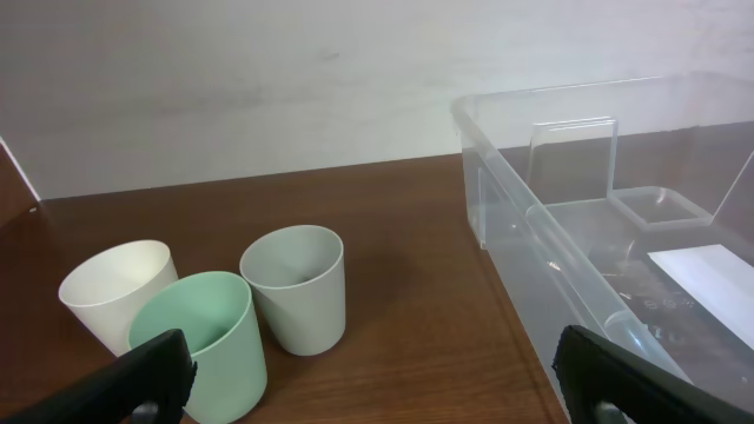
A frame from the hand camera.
Query: If you ran np.fliplr on the photo, which side would the pale green cup appear on, left or right?
Result: Right.
Query: Would turning the camera right swing it away from or toward the pale green cup?
Result: Away from.
Query: If someone looks at a mirrored copy of this photo, which side, left or right, should they search for the container @ (608, 164)?
Result: Left.
